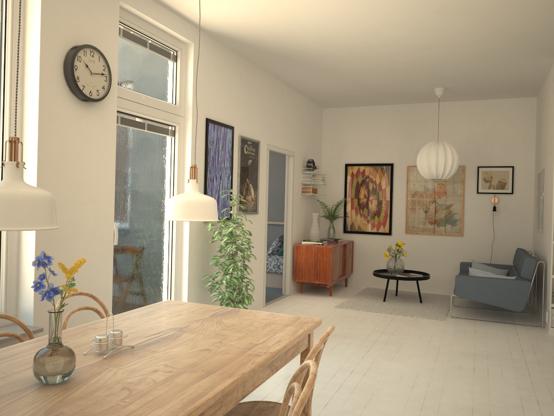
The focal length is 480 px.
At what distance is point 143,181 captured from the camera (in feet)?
13.0

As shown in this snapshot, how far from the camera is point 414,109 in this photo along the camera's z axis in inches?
293

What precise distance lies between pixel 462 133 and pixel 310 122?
2288 mm

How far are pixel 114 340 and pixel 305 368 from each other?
2.33ft

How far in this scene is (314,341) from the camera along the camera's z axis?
456cm

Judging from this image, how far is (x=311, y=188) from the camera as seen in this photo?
23.3ft

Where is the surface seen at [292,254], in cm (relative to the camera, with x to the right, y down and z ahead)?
(23, 71, 689)

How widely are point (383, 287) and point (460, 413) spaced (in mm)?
4578

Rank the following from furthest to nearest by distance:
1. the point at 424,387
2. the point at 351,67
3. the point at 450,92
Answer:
the point at 450,92 > the point at 351,67 > the point at 424,387

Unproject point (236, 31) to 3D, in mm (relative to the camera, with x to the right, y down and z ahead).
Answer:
(-382, -1618, 4483)

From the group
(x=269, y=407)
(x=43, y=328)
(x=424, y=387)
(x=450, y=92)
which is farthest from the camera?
(x=450, y=92)

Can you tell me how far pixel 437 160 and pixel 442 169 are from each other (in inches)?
5.3

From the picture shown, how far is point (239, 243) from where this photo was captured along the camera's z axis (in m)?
4.31

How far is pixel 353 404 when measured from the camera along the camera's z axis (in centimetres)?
314

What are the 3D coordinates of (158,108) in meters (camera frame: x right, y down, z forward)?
(-1.01, -0.82, 4.07)

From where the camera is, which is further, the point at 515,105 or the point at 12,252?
the point at 515,105

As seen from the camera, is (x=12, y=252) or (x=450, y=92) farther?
(x=450, y=92)

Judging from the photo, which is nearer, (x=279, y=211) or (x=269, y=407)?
(x=269, y=407)

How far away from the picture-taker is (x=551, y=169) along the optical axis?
5.22 meters

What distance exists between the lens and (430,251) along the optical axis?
7.34 m

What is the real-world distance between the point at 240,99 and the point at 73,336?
149 inches

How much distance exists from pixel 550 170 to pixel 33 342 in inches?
208

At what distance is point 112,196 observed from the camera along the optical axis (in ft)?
11.4
